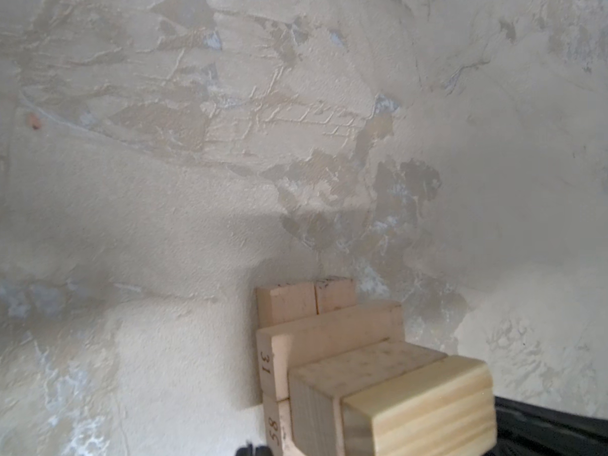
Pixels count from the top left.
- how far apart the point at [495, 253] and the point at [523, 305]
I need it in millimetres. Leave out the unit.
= 52
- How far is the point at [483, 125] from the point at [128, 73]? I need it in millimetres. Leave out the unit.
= 251
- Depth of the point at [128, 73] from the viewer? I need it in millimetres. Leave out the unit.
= 136
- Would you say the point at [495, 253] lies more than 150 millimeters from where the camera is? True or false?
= true
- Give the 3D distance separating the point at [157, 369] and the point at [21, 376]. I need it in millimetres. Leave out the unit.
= 48
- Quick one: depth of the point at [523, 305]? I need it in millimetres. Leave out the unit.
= 295
